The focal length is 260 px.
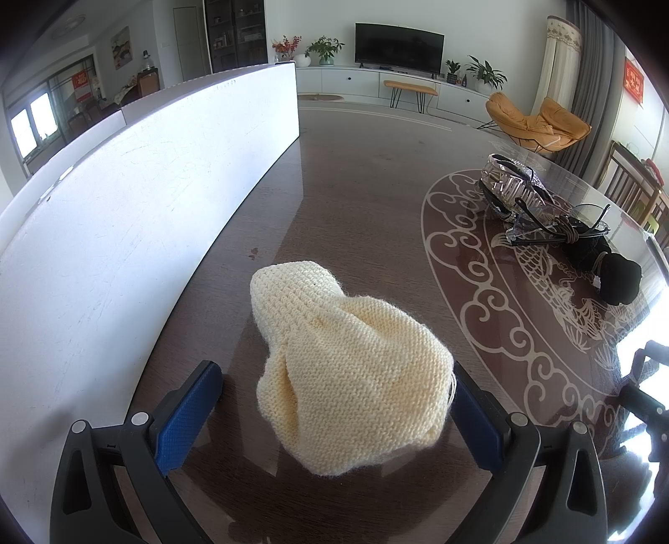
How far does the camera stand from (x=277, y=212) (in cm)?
18.5

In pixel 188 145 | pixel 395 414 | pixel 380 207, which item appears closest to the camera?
pixel 395 414

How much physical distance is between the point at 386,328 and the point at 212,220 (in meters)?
0.14

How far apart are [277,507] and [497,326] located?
0.486 ft

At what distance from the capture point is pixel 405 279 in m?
0.15

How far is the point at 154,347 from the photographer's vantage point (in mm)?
120

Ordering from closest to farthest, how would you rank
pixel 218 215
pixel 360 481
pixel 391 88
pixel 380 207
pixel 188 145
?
1. pixel 360 481
2. pixel 188 145
3. pixel 218 215
4. pixel 380 207
5. pixel 391 88

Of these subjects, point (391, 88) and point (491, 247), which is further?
point (391, 88)

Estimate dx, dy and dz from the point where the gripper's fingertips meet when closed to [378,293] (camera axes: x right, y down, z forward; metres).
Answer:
(0.028, -0.033, 0.011)

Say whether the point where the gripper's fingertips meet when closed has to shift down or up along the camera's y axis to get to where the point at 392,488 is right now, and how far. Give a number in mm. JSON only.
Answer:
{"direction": "down", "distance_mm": 49}

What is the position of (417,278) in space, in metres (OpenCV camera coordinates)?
(0.053, -0.007, 0.148)

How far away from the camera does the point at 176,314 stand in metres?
0.13

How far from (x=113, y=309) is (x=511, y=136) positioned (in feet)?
6.93

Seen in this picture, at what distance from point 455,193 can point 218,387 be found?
0.24 metres

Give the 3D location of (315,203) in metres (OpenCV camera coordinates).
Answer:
(-0.010, -0.067, 0.192)

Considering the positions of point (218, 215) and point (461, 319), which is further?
point (218, 215)

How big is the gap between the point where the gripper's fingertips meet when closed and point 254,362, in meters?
0.04

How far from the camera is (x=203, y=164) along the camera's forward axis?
0.427 feet

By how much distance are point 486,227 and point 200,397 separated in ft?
0.73

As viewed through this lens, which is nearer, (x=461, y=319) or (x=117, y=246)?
(x=117, y=246)

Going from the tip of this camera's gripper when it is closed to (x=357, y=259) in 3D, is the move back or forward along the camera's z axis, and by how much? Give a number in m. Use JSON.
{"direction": "forward", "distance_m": 0.026}

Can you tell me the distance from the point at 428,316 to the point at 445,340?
1.7cm

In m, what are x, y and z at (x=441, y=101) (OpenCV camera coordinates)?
(1.111, -1.844, 1.843)

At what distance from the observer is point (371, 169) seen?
227 mm

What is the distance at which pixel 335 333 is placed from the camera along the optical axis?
0.278 ft

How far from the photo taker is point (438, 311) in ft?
0.44

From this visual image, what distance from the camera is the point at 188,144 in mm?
110
